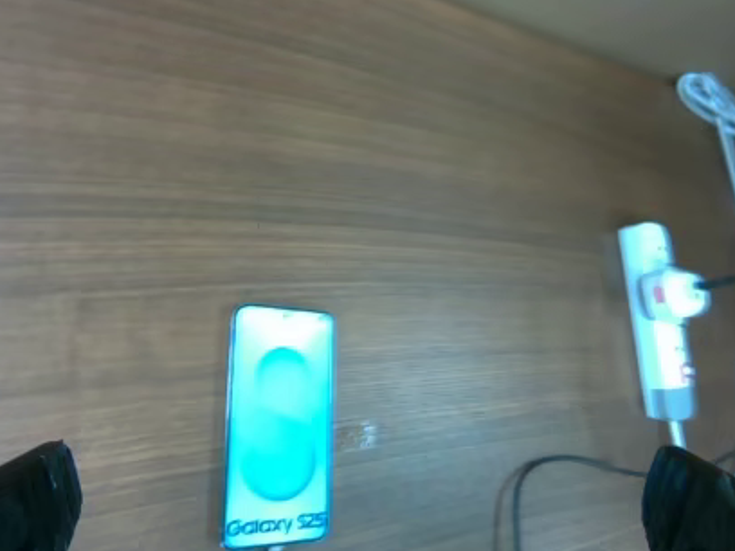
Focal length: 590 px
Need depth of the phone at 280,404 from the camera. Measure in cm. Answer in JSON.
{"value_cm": 37}
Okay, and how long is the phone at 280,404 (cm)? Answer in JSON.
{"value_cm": 14}
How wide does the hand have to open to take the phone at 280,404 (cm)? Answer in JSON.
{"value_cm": 7}
